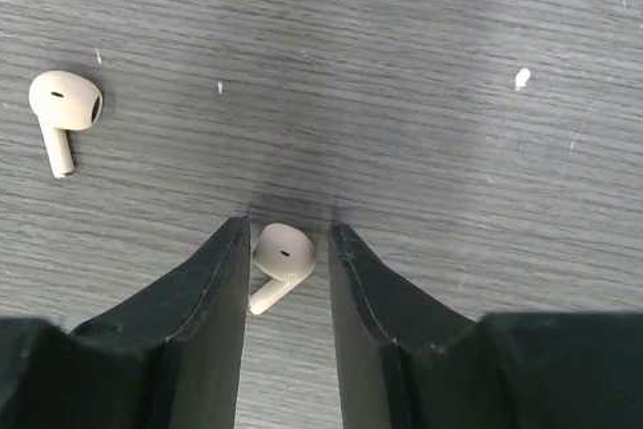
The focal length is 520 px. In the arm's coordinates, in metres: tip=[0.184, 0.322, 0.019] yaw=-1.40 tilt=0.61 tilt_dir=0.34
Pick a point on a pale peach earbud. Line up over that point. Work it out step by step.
Pale peach earbud: at (282, 257)
Where the gripper would land: (286, 239)
Offset right in the picture ≈ -0.001 m
Offset up in the picture ≈ -0.005 m
Picture right, in the arm's axes = (cos(yaw), sin(yaw)) = (cos(-1.40), sin(-1.40)) = (0.170, -0.985)
Picture up, in the arm's axes = (-sin(yaw), cos(yaw)) = (0.985, 0.170)
Move = offset right * picture right + offset up * picture up = -0.001 * (0.170, -0.985) + (-0.005) * (0.985, 0.170) = (-0.005, 0.000) m
Target = tip + move = (0.184, 0.322) + (-0.005, 0.000) = (0.179, 0.322) m
Distance to move = sqrt((-0.005)^2 + 0.000^2) = 0.005 m
Lined up to begin with (within 0.02 m)? 0.005 < 0.02, so yes
